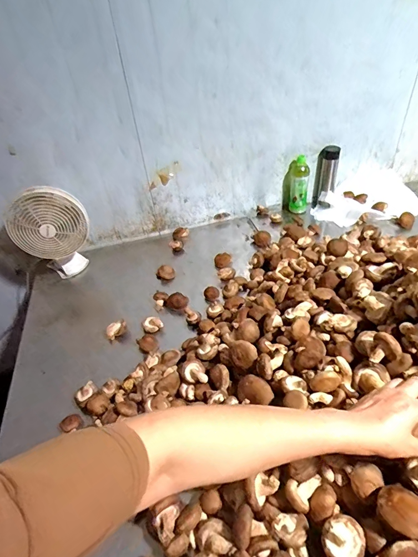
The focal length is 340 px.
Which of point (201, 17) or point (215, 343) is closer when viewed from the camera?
point (215, 343)

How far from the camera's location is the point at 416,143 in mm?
1205

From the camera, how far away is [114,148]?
3.585 feet

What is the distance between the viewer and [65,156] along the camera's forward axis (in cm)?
104.8

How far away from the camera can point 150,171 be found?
43.31 inches

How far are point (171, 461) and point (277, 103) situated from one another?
1.018 m

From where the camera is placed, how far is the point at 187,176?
3.689 ft

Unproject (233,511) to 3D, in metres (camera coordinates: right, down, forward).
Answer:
(0.039, 0.368, 0.536)

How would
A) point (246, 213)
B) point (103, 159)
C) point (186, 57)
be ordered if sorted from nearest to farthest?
1. point (186, 57)
2. point (103, 159)
3. point (246, 213)

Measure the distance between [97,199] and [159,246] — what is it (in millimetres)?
251

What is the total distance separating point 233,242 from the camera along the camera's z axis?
1127 millimetres

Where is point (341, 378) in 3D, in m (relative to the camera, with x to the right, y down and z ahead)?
(0.226, 0.170, 0.581)

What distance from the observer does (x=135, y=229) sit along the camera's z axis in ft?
3.886

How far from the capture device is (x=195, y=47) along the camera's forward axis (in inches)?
35.93

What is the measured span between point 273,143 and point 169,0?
1.551ft

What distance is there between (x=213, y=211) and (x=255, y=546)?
959mm

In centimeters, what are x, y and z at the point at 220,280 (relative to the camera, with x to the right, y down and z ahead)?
(3.4, 0.6, 100.7)

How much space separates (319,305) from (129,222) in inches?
28.12

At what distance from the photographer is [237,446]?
0.358 m

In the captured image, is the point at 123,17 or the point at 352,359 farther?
the point at 123,17

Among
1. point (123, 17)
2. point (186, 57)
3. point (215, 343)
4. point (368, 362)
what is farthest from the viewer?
point (186, 57)

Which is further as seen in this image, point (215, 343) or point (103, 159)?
point (103, 159)

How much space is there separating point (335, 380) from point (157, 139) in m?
0.842
